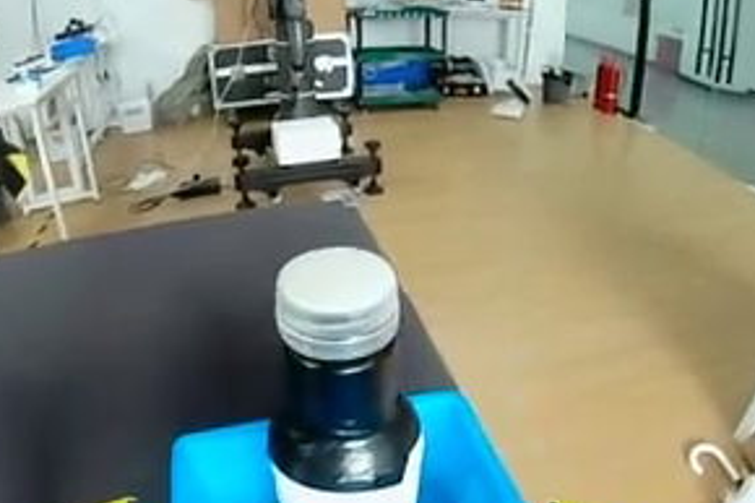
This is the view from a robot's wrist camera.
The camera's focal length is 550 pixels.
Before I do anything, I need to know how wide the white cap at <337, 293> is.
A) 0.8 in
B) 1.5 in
B) 1.5 in
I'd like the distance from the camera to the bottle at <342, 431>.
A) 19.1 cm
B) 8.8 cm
A) 19.1 cm
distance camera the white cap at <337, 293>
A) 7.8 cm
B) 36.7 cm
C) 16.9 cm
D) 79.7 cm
C) 16.9 cm
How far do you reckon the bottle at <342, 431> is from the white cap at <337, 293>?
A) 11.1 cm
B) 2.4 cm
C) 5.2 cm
C) 5.2 cm
